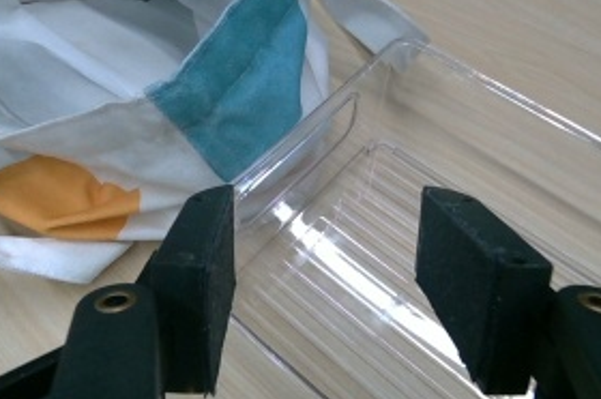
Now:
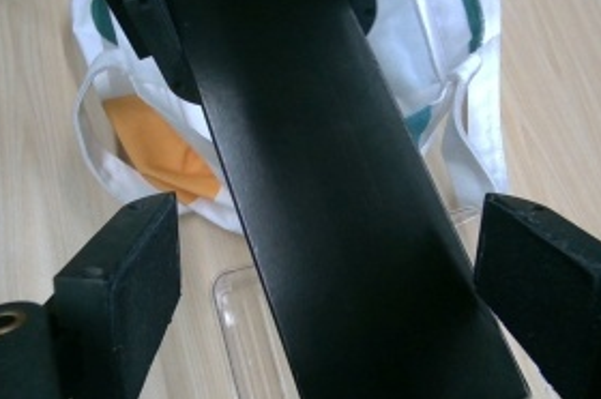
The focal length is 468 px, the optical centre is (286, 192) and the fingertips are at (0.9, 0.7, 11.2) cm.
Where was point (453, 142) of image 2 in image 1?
out of view
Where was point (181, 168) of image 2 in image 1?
[89, 205]
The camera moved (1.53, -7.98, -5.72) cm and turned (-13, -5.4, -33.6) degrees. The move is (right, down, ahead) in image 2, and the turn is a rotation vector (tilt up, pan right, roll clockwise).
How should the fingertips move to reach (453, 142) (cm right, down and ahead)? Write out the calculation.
Match in image 1: out of view, so can't triangulate
Depth ≈ 25.0 cm
Right of the camera = (x - centre x) × depth / focal length = (453 - 286) × 25.0 / 468 = 8.9 cm
Down from the camera = (y - centre y) × depth / focal length = (142 - 192) × 25.0 / 468 = -2.7 cm
From the fingertips = (right, down, depth) - fingertips = (8.9, -2.7, 25.0) - (0.9, 0.7, 11.2) = (8.0, -3.4, 13.8) cm
Between the fingers? no
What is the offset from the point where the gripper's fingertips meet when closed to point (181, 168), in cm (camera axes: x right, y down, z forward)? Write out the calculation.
Match in image 1: (89, 205)
Lens distortion: small
Without the rotation = (89, 205) rotated by (13, 5.4, 33.6) degrees = (186, 4)
Shift in y = 4 - 168 = -164 px
Pixels from centre = 4 - 192 = -188 px
Depth = (focal length × move down - pixels from centre × move ahead) / shift = (468 × (-7.98) - (-188) × (-5.72)) / (-164) = (-3734.64 - 1075.36) / (-164) = -4810 / (-164) = 29.3 cm
Right of the camera = (x - centre x) × depth / focal length = (181 - 286) × 29.3 / 468 = -6.6 cm
Down from the camera = (y - centre y) × depth / focal length = (168 - 192) × 29.3 / 468 = -1.5 cm
From the fingertips = (right, down, depth) - fingertips = (-6.6, -1.5, 29.3) - (0.9, 0.7, 11.2) = (-7.5, -2.2, 18.1) cm
Between the fingers? no
